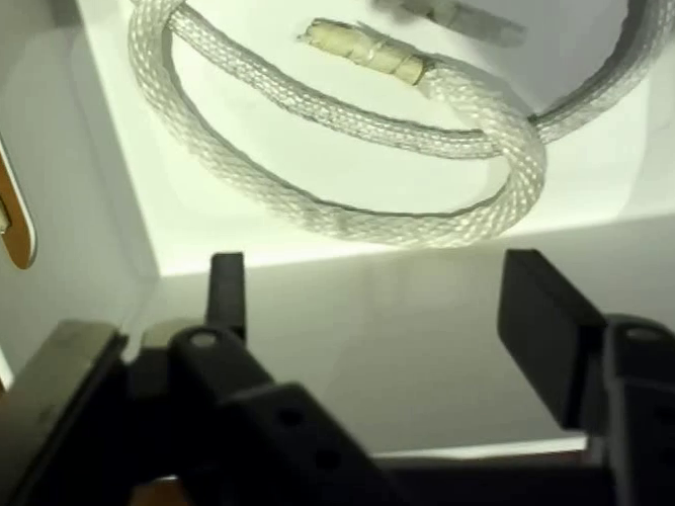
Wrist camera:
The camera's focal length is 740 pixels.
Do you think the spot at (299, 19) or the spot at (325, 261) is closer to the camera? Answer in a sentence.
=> Of the two, the spot at (299, 19) and the spot at (325, 261), the one nearest the camera is the spot at (299, 19).
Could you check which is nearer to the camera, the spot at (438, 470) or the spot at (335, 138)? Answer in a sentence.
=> When the spot at (438, 470) and the spot at (335, 138) are compared by distance to the camera, the closer is the spot at (438, 470).
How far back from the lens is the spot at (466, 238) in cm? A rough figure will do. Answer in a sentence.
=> In camera coordinates, the spot at (466, 238) has a depth of 45 cm.
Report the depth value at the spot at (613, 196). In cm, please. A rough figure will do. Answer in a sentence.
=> The spot at (613, 196) has a depth from the camera of 43 cm.
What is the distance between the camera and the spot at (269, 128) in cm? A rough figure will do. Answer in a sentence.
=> The camera's distance to the spot at (269, 128) comes out to 42 cm.
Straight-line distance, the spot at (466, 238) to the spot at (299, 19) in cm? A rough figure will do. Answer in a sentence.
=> The spot at (299, 19) lies at a distance from the spot at (466, 238) of about 16 cm.
